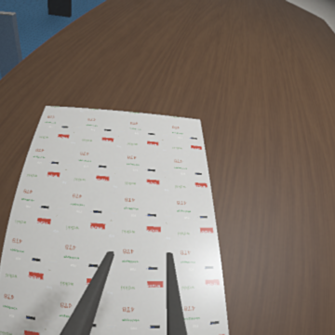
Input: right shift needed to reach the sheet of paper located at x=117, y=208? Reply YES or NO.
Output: NO
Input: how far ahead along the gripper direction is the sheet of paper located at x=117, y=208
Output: 3.8 in
